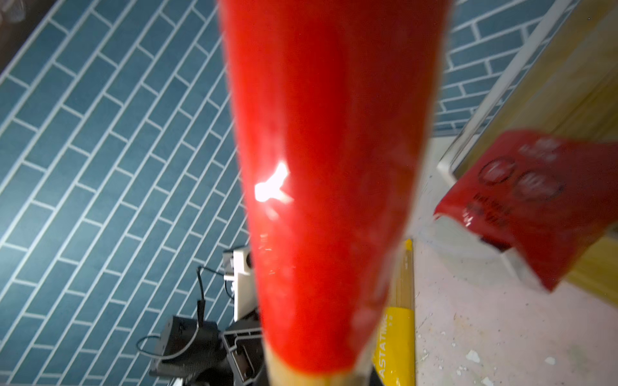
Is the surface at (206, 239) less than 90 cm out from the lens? yep
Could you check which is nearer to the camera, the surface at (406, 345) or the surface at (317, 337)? the surface at (317, 337)
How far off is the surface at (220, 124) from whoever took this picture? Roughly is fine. around 59 cm
